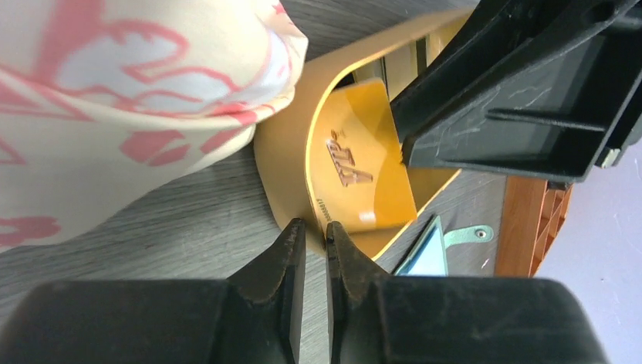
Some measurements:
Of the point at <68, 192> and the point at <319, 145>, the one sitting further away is the point at <319, 145>.
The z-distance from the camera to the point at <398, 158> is 169mm.
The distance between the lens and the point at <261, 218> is 173mm.
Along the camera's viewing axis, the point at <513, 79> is 124mm out.
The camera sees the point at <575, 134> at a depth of 141mm.
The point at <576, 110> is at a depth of 139mm.
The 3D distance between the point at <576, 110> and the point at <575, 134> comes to 10mm.
